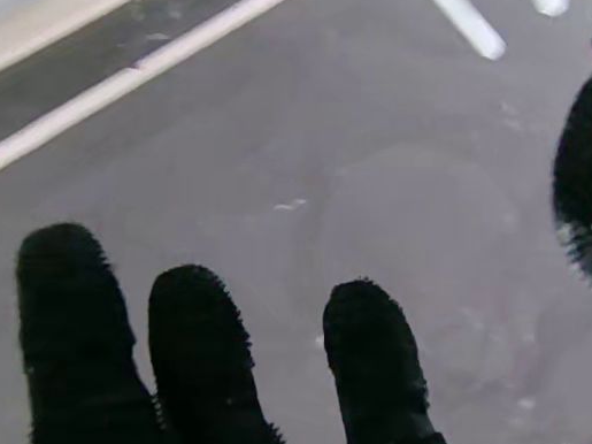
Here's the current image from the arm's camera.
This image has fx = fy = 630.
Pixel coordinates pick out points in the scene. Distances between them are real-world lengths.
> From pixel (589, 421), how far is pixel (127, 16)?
About 60.3 cm.
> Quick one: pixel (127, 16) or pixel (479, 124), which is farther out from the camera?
The farther one is pixel (479, 124).
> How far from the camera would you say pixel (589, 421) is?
64.9 cm.
